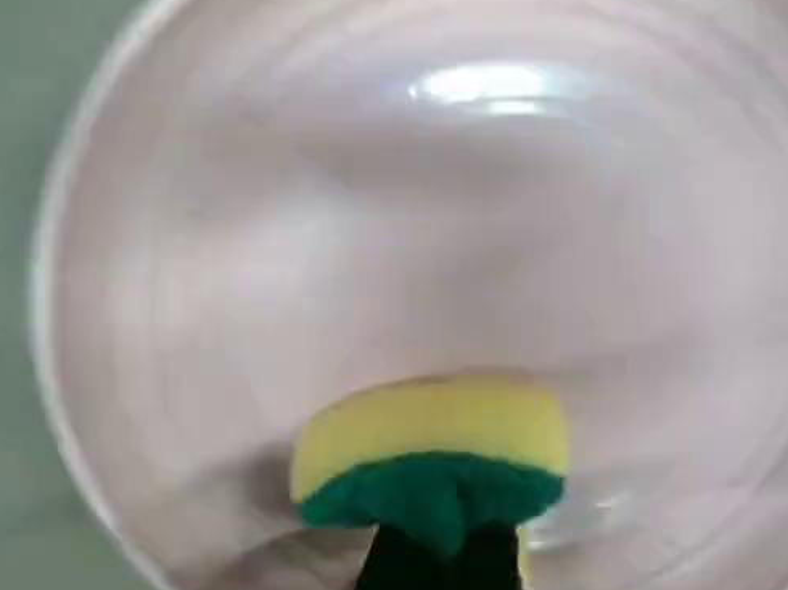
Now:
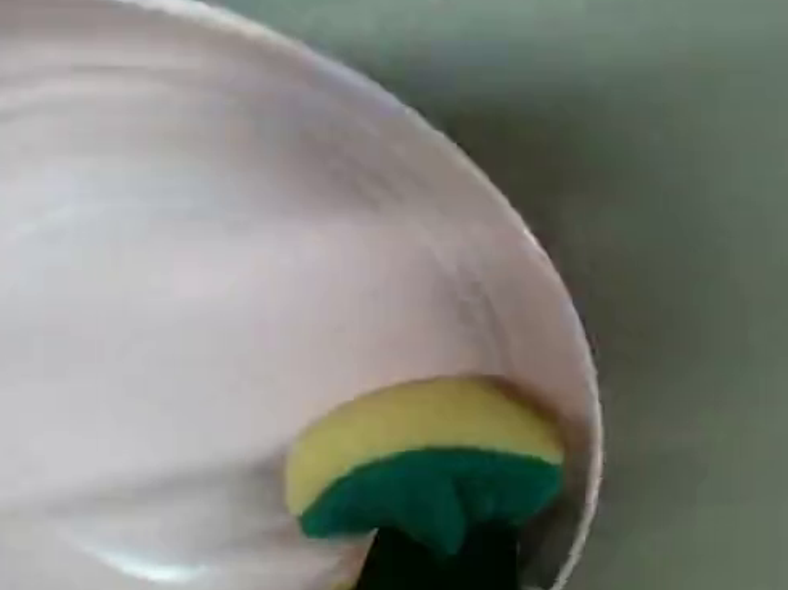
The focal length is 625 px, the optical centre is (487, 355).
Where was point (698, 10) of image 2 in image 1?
out of view
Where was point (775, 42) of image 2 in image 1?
out of view
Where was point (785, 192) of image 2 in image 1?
out of view
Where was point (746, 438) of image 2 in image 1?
out of view
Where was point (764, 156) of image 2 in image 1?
out of view
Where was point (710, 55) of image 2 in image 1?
out of view
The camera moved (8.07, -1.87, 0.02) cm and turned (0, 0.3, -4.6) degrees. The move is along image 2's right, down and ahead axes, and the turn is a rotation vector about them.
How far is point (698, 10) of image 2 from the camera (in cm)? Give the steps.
Match in image 1: out of view, so can't triangulate
Estimated depth ≈ 12.9 cm
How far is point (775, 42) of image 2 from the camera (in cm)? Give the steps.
Match in image 1: out of view, so can't triangulate
Estimated depth ≈ 13.2 cm
